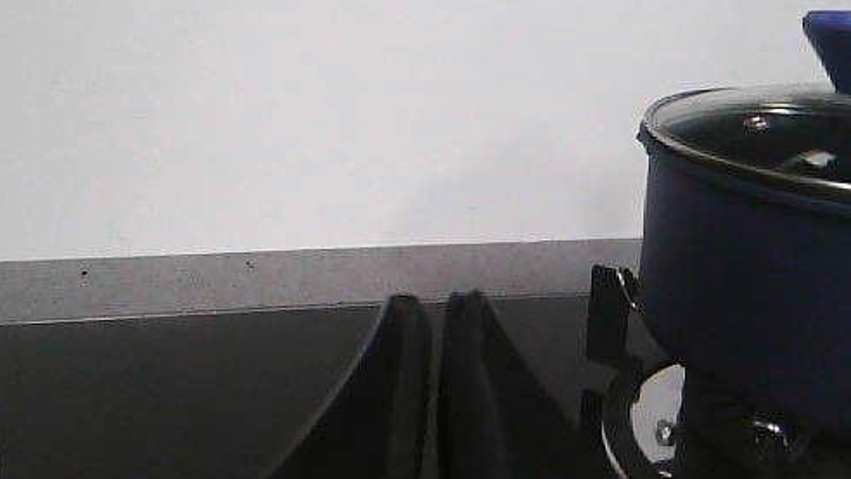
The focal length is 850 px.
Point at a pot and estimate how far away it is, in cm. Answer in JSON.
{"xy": [815, 248], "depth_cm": 27.8}
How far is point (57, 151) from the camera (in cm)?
54.4
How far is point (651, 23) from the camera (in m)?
0.597
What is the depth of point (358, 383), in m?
0.087
